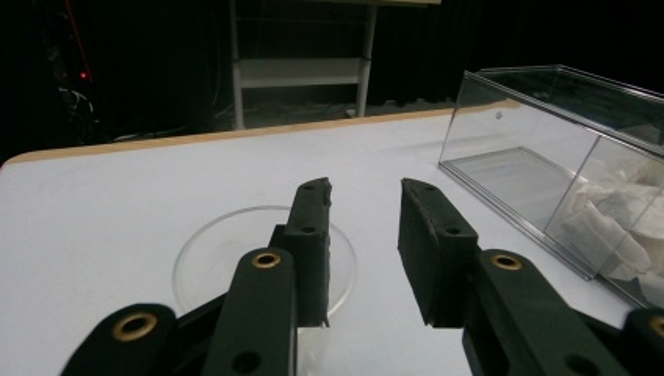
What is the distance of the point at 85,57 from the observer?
57.87 inches

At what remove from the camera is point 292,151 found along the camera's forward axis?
1.344ft

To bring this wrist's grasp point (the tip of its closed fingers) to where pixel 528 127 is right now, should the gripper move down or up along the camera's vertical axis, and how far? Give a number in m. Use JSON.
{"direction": "up", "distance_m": 0.059}

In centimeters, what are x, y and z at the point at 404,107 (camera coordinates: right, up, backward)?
(51.3, 57.5, -240.7)

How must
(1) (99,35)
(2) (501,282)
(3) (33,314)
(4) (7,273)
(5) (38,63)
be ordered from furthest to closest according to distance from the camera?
1. (1) (99,35)
2. (5) (38,63)
3. (4) (7,273)
4. (3) (33,314)
5. (2) (501,282)

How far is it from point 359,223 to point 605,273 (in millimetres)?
195

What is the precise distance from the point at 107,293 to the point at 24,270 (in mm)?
67

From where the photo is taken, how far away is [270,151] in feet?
1.33

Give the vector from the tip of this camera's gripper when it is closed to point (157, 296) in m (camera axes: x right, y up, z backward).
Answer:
(-0.127, -0.066, -0.114)

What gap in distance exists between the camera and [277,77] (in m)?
1.79

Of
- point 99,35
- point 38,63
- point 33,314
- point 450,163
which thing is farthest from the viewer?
point 99,35

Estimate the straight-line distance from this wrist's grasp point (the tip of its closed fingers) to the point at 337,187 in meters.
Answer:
0.24

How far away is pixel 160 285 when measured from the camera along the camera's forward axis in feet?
0.77

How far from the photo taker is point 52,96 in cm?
111.3

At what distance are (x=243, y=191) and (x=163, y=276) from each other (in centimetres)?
11.5

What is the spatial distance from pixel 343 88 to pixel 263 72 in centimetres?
63.7

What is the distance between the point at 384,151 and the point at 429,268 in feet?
1.17

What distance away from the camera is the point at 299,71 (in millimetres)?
1821

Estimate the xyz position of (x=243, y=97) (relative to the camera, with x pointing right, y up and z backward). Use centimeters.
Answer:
(-54.2, 55.2, -207.2)

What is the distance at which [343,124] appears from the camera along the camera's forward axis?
19.26 inches

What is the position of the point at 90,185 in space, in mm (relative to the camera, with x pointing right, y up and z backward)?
(-232, 3, -323)

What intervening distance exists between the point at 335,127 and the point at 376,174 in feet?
0.41

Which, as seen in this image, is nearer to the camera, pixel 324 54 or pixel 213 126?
pixel 213 126

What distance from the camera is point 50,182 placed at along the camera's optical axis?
0.32m

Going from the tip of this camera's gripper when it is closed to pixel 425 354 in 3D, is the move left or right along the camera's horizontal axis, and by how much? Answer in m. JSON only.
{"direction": "right", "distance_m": 0.048}

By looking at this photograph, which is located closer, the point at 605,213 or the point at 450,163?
the point at 605,213
